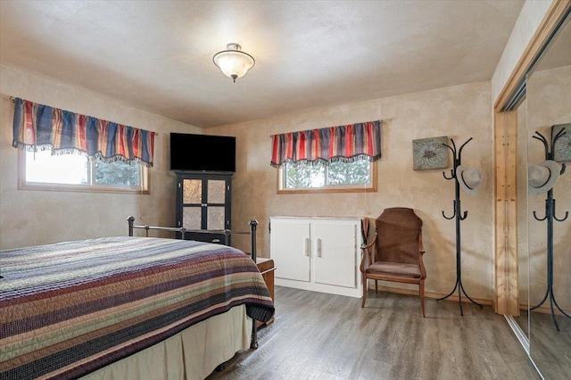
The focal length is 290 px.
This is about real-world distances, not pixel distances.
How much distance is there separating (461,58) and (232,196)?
3674mm

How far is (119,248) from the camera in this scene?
2.04 m

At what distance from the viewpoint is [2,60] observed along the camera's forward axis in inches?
107

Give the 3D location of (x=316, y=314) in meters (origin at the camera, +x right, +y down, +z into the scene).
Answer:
(0.31, 1.25, 2.87)

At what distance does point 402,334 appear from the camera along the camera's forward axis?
2.40m

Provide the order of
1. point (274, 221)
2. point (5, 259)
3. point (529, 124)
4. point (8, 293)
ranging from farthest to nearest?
1. point (274, 221)
2. point (529, 124)
3. point (5, 259)
4. point (8, 293)

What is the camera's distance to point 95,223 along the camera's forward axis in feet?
11.7

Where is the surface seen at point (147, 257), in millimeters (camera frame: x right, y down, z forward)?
(-834, 408, 1726)

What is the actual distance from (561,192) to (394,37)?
63.6 inches

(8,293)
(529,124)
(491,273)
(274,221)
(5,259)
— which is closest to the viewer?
(8,293)

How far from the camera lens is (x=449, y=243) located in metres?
3.37

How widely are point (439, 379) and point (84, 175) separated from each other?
163 inches

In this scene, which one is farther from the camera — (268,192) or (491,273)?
(268,192)

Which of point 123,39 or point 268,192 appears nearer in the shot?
point 123,39

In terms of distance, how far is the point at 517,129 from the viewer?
269 centimetres

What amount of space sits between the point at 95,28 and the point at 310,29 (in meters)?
1.69

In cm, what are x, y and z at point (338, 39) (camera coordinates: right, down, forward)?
(45, -126, 239)

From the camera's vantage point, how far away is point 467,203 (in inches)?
130

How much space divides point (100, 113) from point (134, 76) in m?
0.96

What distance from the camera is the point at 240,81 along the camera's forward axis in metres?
3.27

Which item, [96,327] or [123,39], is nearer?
[96,327]

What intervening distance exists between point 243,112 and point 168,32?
2091 mm

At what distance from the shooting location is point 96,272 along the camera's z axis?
4.49 feet
